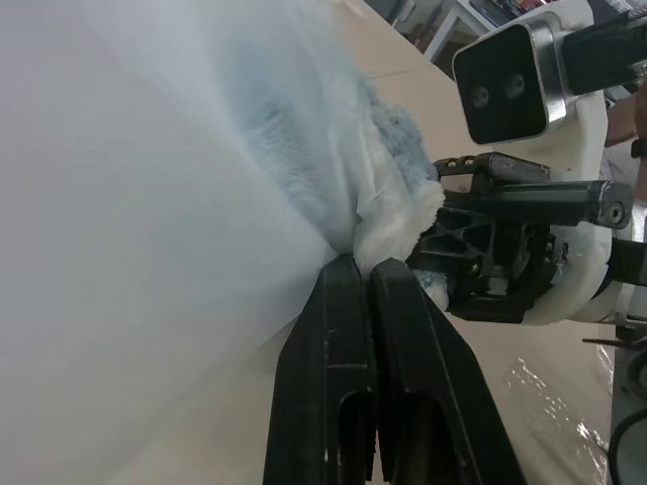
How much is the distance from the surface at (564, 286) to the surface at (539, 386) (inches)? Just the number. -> 6.9
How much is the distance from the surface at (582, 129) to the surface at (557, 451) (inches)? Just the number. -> 8.5
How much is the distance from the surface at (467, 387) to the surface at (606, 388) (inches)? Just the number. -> 13.4
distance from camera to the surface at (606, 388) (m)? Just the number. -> 0.314
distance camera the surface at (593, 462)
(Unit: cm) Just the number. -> 26.0
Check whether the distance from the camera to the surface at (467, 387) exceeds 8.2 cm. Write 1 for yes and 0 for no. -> 0
